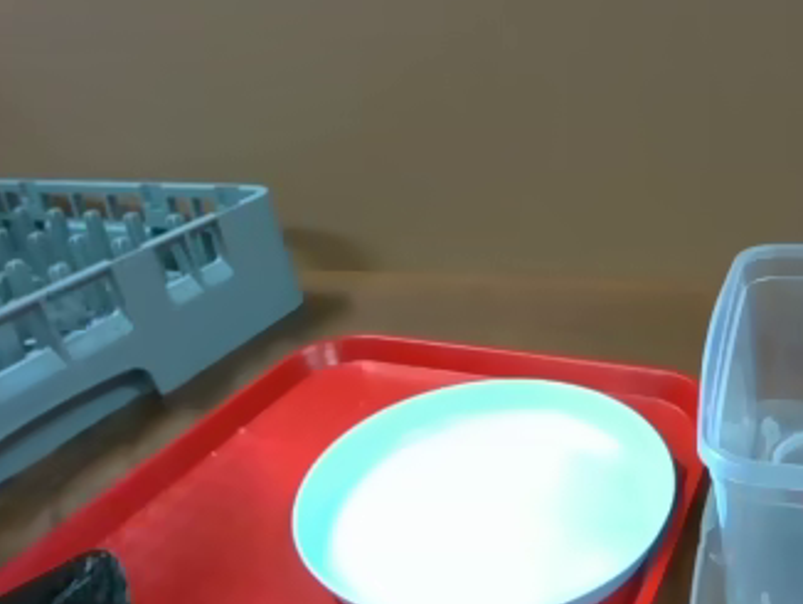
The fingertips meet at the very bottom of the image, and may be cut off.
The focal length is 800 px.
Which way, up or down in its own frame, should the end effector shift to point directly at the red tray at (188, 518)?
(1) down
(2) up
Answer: 1
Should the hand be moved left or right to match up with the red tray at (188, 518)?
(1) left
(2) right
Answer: 1
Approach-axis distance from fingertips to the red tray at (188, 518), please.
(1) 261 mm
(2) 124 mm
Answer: 1
